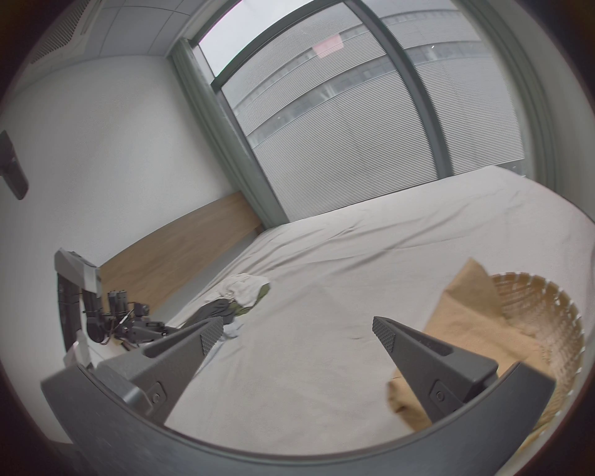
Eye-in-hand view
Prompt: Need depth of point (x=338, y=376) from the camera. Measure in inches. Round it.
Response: 9 inches

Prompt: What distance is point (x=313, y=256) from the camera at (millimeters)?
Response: 690 millimeters

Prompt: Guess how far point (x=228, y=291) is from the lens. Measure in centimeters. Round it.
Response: 66 centimeters

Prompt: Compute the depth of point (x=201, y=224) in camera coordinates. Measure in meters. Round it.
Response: 1.09 meters

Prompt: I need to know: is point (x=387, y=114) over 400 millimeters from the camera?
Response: yes

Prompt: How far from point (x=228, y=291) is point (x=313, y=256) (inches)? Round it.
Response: 16 inches

